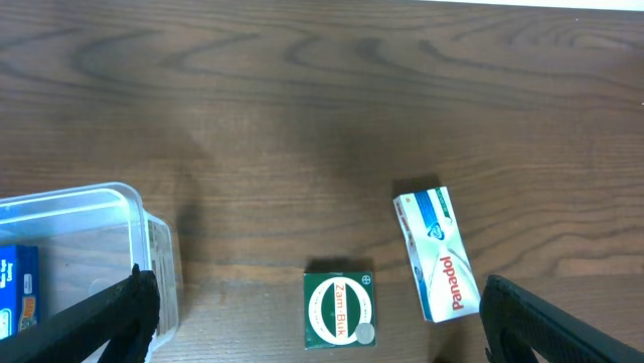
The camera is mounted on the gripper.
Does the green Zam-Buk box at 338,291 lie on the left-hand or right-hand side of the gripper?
right
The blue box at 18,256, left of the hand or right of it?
left
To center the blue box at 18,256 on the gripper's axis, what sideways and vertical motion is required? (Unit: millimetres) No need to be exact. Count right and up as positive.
(-253, -100)
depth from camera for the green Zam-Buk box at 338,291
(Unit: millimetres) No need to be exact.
290
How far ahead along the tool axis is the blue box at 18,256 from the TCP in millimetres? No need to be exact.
146
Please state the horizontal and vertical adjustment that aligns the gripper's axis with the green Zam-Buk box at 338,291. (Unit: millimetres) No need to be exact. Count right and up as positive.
(16, -140)
